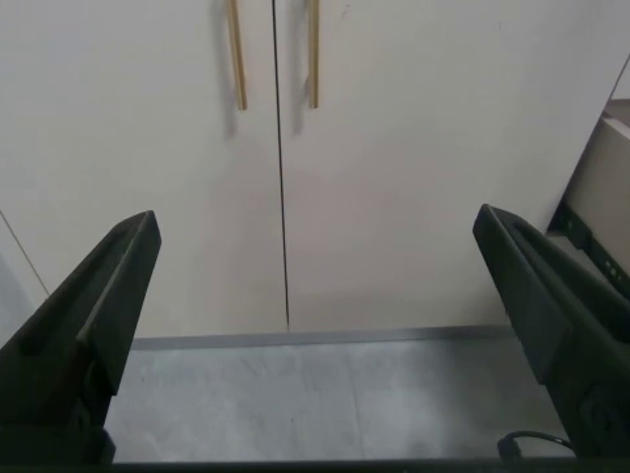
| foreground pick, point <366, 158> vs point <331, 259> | point <366, 158> |
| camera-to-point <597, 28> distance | 499 mm |
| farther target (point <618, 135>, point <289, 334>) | point <289, 334> |
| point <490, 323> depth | 853 mm |
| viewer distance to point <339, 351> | 928 mm |
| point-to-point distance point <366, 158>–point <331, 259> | 193 mm |
